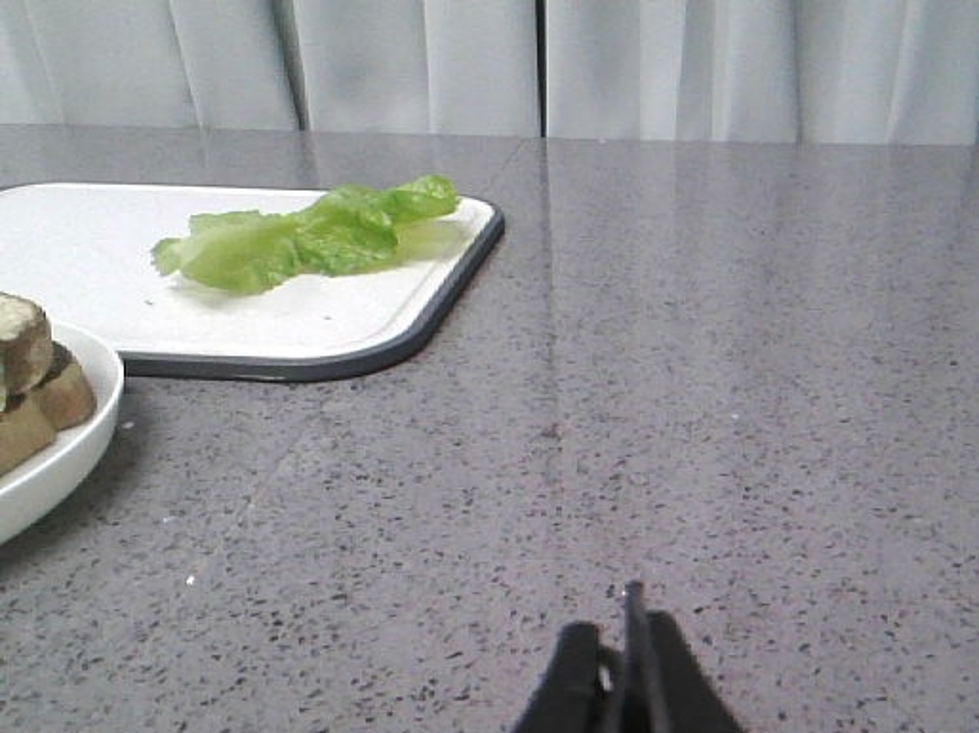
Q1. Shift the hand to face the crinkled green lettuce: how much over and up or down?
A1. 127 millimetres to the left; 4 millimetres up

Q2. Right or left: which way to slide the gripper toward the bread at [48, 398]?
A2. left

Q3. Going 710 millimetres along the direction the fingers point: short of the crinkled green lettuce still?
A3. no

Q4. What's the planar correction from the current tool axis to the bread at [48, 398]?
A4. 178 millimetres to the left; 22 millimetres down

